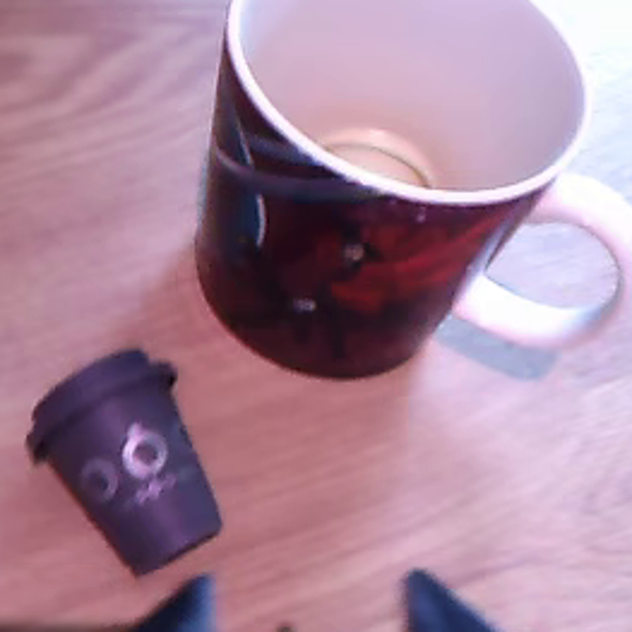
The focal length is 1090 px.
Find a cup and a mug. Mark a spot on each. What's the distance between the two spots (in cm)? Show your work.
Cup: at (106, 428), depth ~ 22.1 cm
Mug: at (402, 99), depth ~ 28.8 cm
Gap across the image ~ 10.8 cm
Depth gap = 28.8 - 22.1 = 6.7 cm
Straight-line distance = sqrt(gap across the image**2 + depth gap**2) = sqrt(10.8**2 + 6.7**2) = 12.7 cm
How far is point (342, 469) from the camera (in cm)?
27.1
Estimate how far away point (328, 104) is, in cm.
28.8
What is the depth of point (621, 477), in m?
0.287
